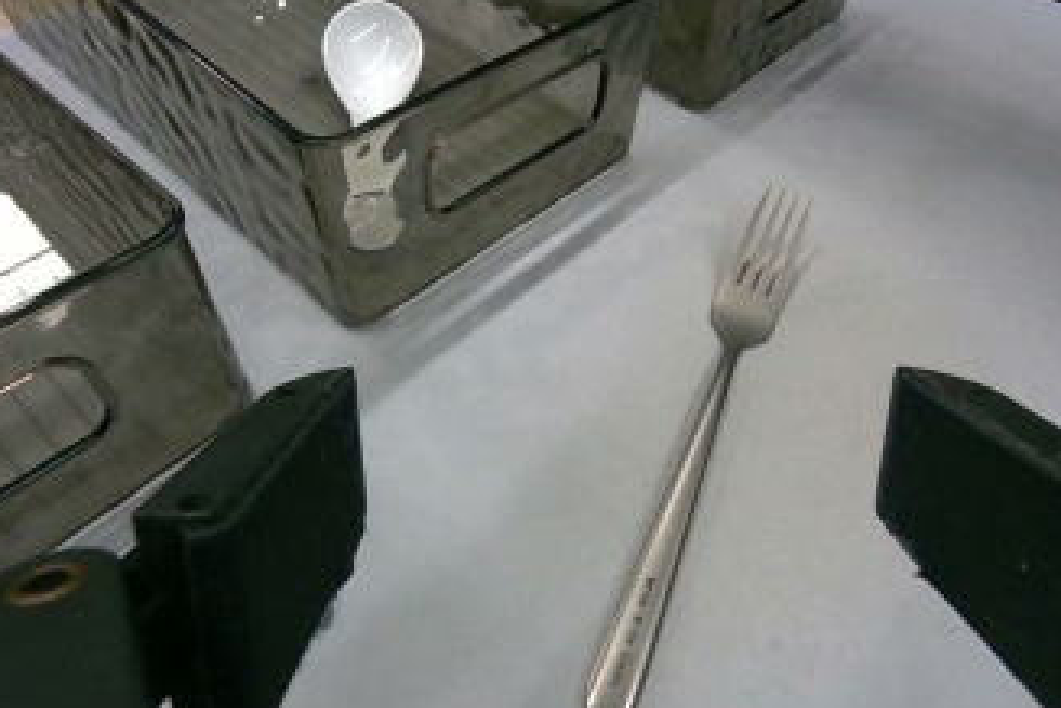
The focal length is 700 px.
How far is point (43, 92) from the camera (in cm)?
17.6
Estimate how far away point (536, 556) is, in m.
0.195
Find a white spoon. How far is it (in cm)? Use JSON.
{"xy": [374, 40], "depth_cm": 30.3}
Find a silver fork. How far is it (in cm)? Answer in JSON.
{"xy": [757, 284], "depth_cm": 26.5}
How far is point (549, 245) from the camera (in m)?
0.269
